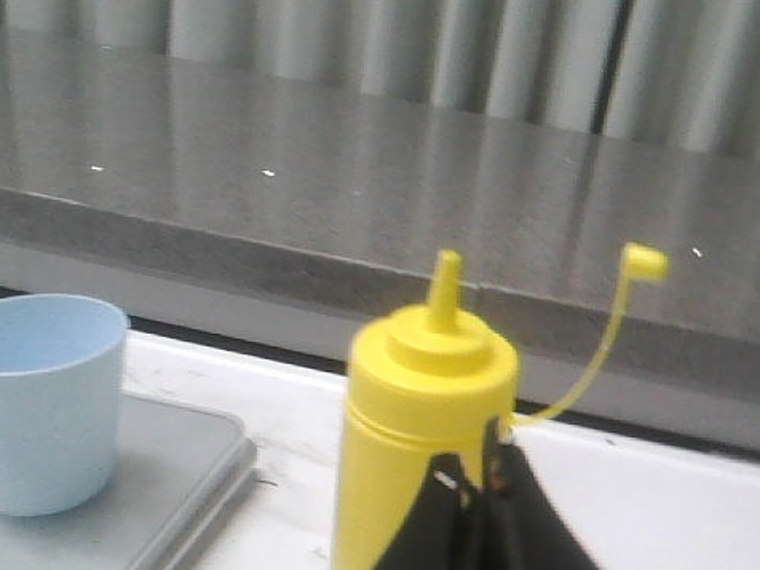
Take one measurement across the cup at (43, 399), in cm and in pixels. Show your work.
Actual size: about 10.0 cm
Endpoints: (43, 294), (43, 514)
Size in the image = 514 - 294 = 220 px
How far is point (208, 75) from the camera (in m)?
1.095
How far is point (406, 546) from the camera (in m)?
0.086
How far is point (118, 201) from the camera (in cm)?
58.4
